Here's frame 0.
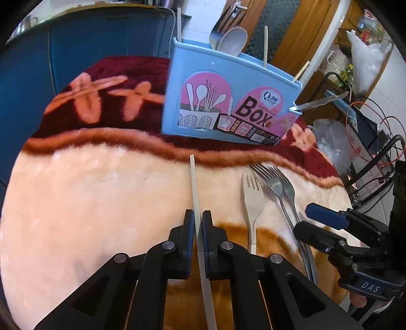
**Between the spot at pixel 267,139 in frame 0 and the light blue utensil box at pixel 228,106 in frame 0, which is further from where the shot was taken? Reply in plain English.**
I'd go with the spot at pixel 267,139 in frame 0.

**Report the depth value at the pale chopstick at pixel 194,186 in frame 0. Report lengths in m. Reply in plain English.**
0.141 metres, roughly.

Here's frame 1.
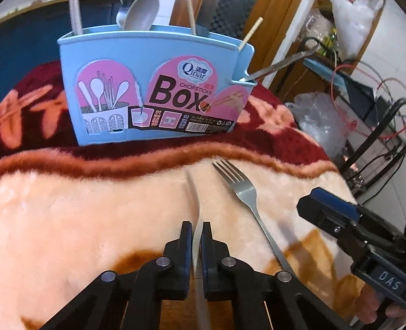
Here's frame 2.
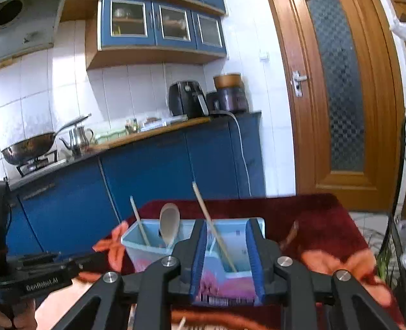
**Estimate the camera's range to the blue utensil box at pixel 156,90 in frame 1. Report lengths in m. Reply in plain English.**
Roughly 0.132 metres.

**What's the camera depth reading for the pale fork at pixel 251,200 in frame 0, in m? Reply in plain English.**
It's 0.146 metres away.

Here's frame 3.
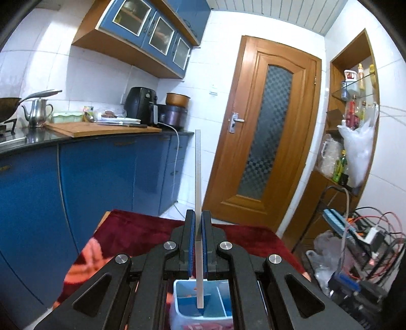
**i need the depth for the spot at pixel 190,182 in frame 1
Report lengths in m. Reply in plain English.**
It's 0.148 metres away.

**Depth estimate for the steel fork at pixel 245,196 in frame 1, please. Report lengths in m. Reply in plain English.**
Around 0.149 metres.

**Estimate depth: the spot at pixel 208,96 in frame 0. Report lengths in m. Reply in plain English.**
0.142 metres from the camera.

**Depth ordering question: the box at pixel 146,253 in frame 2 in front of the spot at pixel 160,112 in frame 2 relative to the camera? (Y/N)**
Y

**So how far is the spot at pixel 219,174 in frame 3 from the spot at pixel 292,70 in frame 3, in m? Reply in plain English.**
It's about 1.240 metres.

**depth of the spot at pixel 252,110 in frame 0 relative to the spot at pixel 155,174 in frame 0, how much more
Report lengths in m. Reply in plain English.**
Just about 0.021 metres.

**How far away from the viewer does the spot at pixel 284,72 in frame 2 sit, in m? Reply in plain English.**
1.260 metres or so.

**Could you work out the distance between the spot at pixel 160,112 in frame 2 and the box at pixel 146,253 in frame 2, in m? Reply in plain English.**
About 1.369 metres, straight-line.

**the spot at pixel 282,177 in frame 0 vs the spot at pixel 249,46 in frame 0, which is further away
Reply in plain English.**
The spot at pixel 249,46 in frame 0 is the farther one.

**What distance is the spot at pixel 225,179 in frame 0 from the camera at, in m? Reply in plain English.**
About 0.158 metres.

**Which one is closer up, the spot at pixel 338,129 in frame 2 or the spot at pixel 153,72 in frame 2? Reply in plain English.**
The closer one is the spot at pixel 338,129 in frame 2.

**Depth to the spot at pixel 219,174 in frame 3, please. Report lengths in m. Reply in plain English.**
1.424 metres or so.

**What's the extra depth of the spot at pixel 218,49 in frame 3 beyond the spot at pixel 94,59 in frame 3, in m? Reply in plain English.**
Close to 0.525 metres.

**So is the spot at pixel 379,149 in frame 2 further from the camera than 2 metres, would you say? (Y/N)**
N

